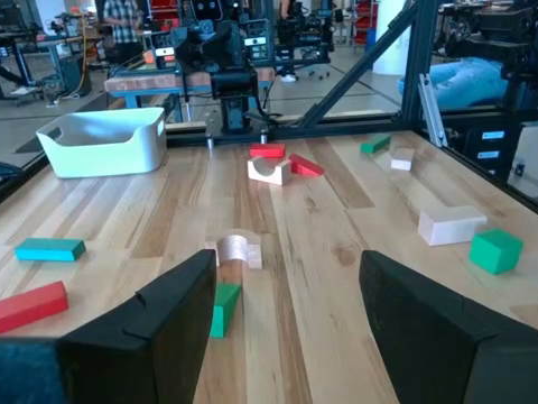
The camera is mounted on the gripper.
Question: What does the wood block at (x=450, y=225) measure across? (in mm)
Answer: roughly 38mm

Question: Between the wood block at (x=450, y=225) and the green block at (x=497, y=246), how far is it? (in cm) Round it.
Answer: roughly 5cm

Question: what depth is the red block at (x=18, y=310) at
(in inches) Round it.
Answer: roughly 13in

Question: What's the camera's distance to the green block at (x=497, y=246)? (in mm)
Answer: roughly 343mm

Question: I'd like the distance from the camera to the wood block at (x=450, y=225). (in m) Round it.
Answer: roughly 0.39m

